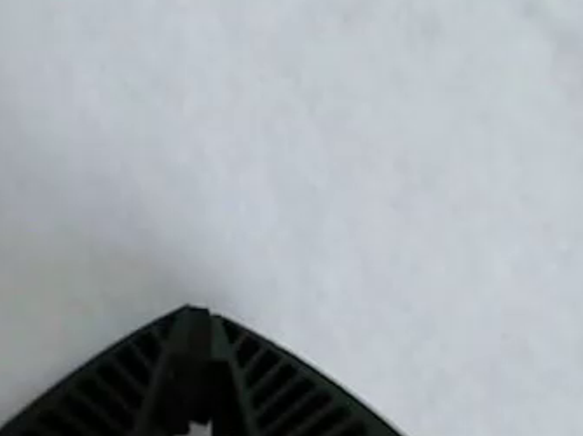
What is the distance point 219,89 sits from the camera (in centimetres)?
14.0

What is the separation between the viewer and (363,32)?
0.462ft

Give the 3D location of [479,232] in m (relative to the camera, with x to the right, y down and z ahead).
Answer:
(0.033, 0.003, 0.145)

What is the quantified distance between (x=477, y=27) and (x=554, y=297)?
50 millimetres

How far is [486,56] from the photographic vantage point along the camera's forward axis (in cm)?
14.3

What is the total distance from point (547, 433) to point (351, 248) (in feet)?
0.16

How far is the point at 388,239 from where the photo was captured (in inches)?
5.68

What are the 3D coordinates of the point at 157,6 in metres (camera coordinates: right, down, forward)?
(-0.023, -0.037, 0.138)

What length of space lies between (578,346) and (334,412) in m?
0.07

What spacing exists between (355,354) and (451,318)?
0.02 m

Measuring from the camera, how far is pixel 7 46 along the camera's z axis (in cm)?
13.7

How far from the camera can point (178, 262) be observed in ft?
0.47

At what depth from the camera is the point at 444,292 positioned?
14.5 cm

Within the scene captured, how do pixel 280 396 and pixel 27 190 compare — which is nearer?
pixel 280 396

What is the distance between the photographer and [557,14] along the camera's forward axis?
0.14 m

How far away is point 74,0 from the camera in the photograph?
5.38 inches

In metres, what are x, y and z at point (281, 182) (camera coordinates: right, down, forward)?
(-0.002, -0.006, 0.142)

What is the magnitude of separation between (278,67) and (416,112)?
2.6cm

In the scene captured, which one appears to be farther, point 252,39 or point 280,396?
point 252,39
